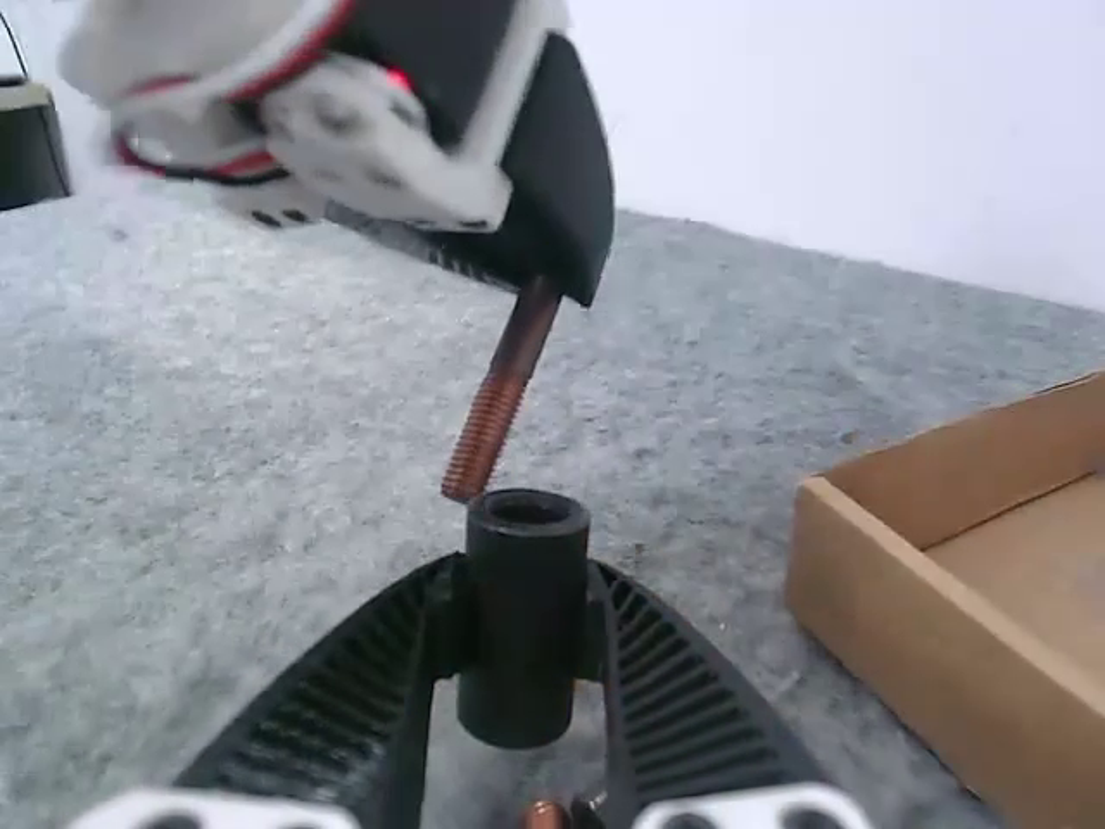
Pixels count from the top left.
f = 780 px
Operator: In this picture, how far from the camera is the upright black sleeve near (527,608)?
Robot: 11.4 cm.
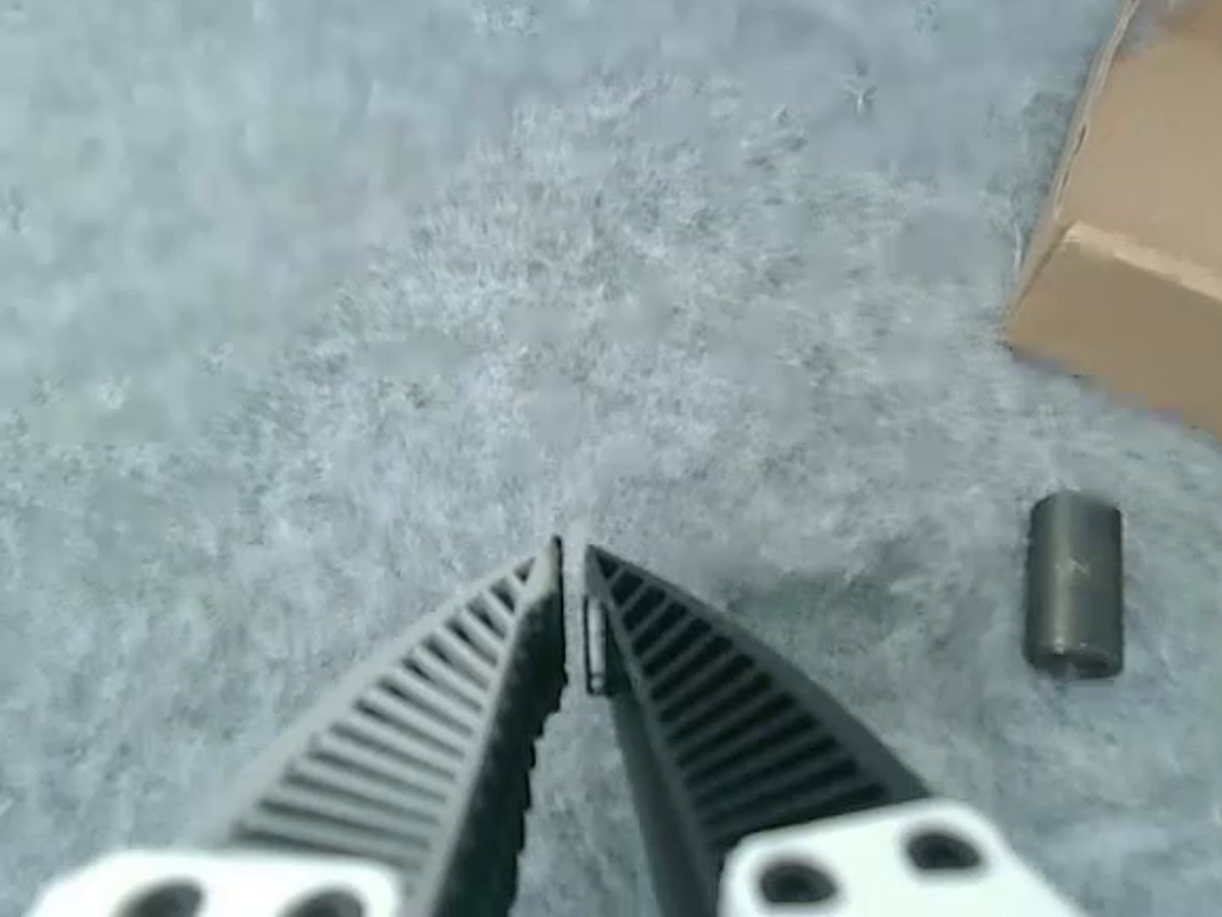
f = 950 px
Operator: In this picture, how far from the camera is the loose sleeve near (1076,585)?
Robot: 18.8 cm.
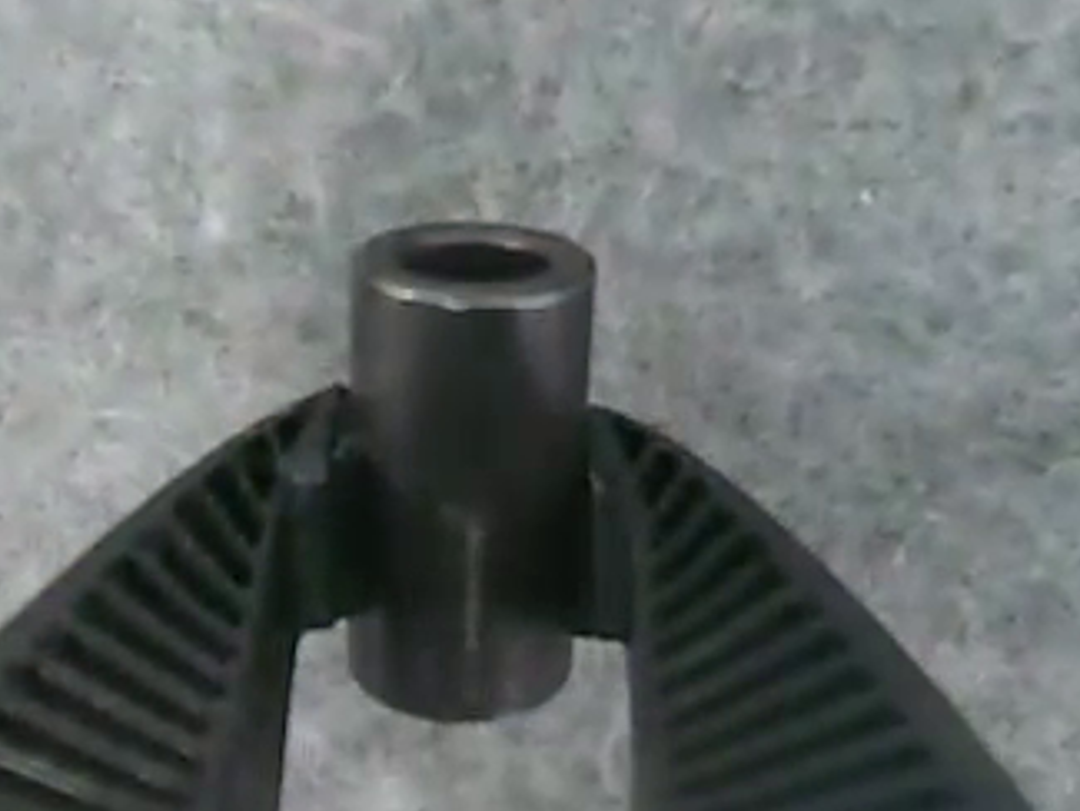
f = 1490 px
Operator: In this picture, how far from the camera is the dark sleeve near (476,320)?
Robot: 11.3 cm.
